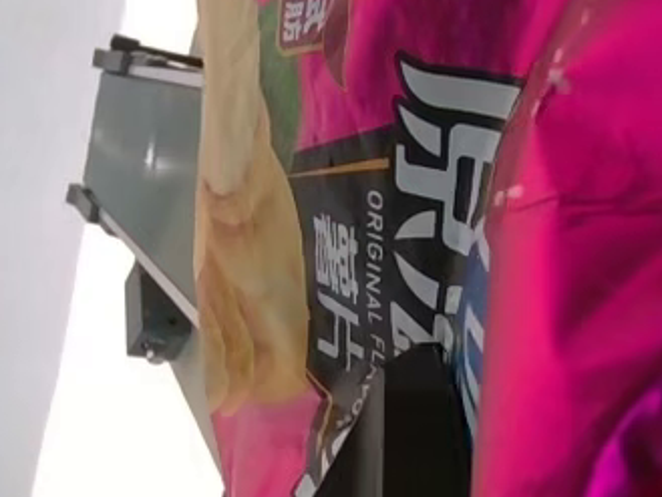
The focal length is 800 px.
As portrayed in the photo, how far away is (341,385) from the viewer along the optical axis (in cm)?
12.3

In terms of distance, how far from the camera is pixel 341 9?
0.340 feet

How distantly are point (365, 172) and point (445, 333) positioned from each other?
0.078ft

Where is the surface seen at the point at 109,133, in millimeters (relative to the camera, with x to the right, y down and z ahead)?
(-156, -81, 575)

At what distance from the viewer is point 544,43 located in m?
0.07

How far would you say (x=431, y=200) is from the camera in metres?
0.10

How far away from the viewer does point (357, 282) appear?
0.11 metres

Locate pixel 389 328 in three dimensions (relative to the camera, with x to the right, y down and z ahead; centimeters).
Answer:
(0.8, 1.1, 10.9)

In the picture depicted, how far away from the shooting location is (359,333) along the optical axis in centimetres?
11.6

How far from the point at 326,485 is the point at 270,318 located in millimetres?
65

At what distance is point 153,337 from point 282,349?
47.8 centimetres

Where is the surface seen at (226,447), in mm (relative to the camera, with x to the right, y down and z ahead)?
(-20, 39, 153)

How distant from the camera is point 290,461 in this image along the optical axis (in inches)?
5.17

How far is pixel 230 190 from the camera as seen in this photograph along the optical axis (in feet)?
0.48

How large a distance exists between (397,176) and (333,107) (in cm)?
1.6

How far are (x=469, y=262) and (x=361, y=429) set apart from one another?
23mm

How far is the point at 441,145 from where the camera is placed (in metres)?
0.09
